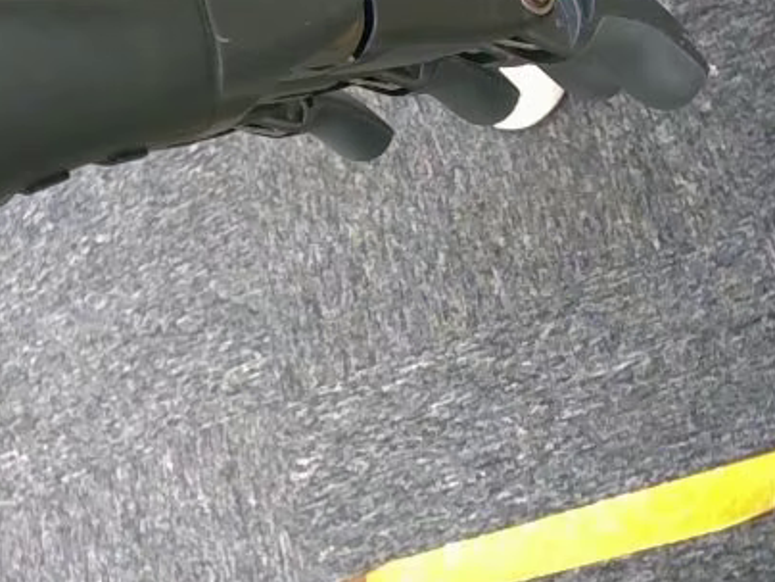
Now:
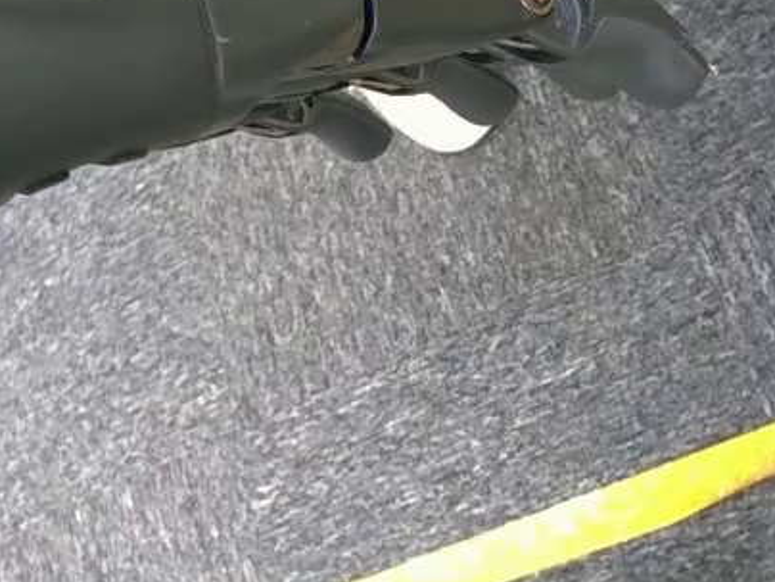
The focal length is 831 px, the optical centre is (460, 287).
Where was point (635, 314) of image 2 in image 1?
[696, 310]
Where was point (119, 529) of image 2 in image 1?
[159, 489]
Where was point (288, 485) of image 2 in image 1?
[328, 459]
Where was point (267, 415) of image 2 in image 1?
[310, 388]
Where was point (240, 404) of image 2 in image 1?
[284, 374]
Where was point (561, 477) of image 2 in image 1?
[608, 472]
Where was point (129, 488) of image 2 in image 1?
[170, 451]
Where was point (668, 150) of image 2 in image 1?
[741, 141]
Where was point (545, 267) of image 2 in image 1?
[604, 256]
